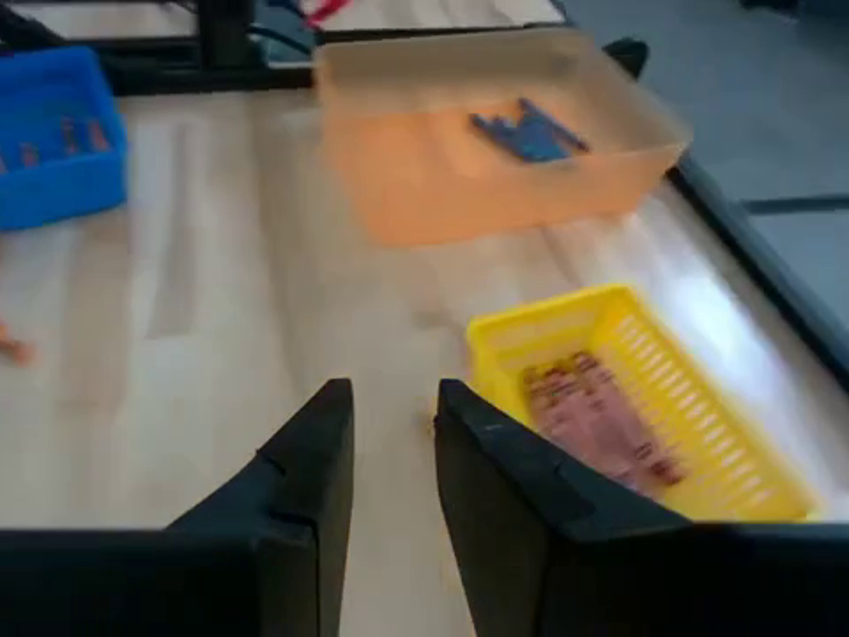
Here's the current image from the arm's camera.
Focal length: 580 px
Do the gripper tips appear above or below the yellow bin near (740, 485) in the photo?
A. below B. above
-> B
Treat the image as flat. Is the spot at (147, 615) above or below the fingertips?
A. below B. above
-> A
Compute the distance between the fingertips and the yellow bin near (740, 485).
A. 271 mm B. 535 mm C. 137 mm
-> A
